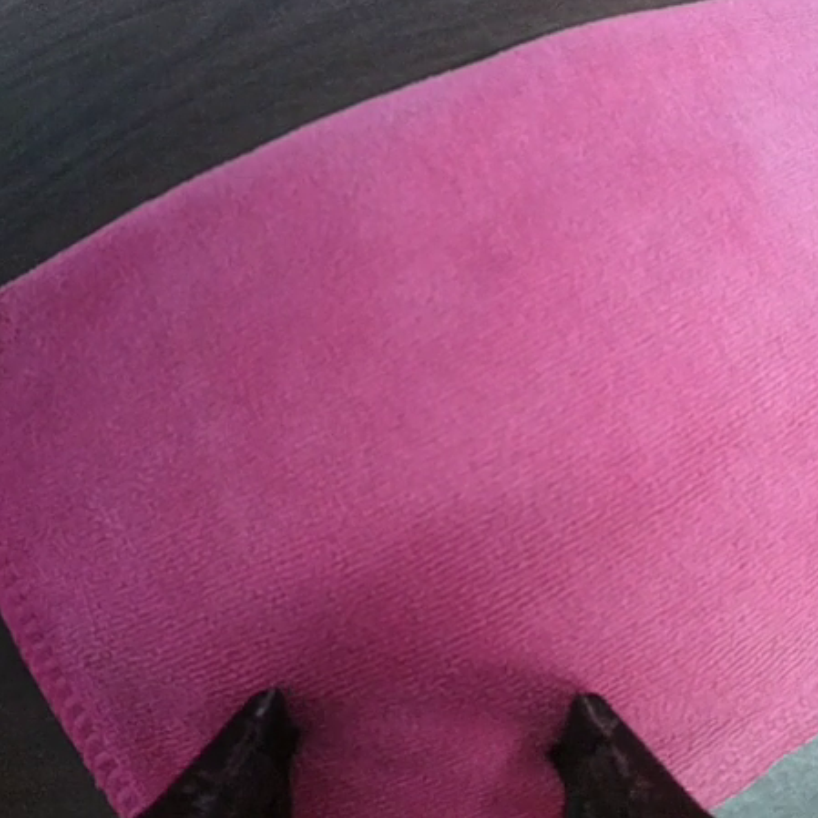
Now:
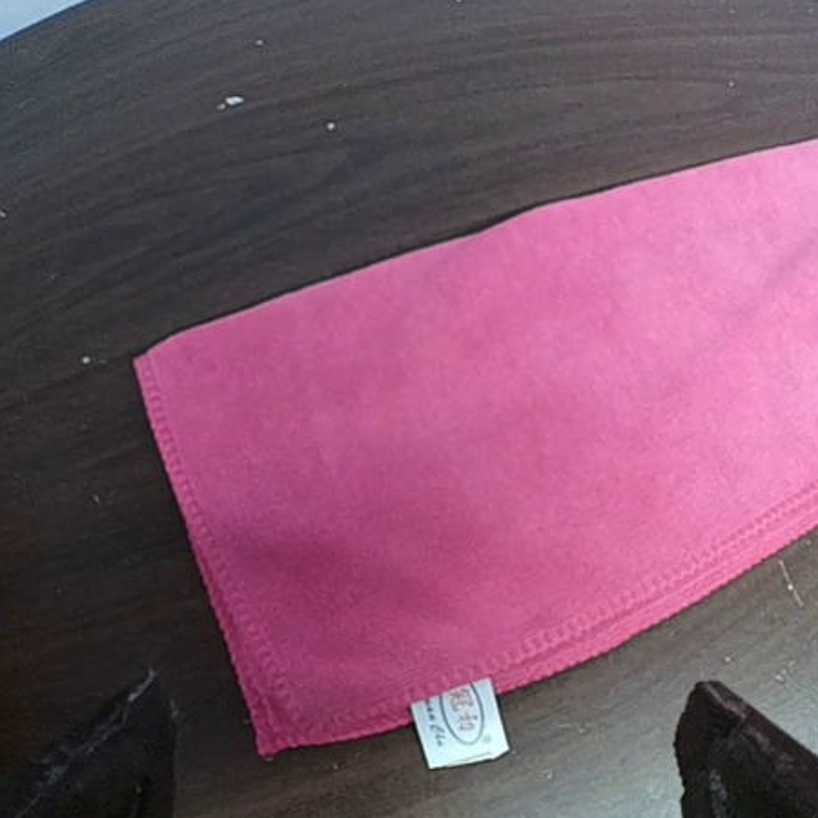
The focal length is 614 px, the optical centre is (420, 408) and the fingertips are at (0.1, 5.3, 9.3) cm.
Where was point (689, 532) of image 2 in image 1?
out of view
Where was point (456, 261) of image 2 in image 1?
[449, 109]
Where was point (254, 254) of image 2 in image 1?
[95, 170]
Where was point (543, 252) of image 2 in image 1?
[610, 92]
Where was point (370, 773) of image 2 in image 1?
out of view
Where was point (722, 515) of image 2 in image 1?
out of view
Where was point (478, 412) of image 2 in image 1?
[512, 403]
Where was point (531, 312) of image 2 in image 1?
[598, 198]
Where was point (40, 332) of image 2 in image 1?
out of view
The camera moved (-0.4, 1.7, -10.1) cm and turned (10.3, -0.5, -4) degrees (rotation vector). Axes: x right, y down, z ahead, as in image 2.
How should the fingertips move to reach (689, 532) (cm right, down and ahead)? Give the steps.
Same point in image 1: out of view, so can't triangulate
Depth by eye ≈ 18.2 cm
Right of the camera ≈ 8.7 cm
Down from the camera ≈ 4.0 cm
From the fingertips = (right, down, depth) − fingertips = (8.7, 4.0, 18.2) − (0.1, 5.3, 9.3) = (8.6, -1.3, 8.9) cm
Is that point where the fingertips would close? no
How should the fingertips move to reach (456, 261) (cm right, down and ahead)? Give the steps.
Same point in image 1: (449, 109)
Lens distortion: too large to triangulate
Depth by eye ≈ 21.5 cm
Right of the camera ≈ 1.3 cm
Down from the camera ≈ -5.3 cm
From the fingertips = (right, down, depth) − fingertips = (1.3, -5.3, 21.5) − (0.1, 5.3, 9.3) = (1.2, -10.6, 12.2) cm
Is that point where the fingertips would close? no
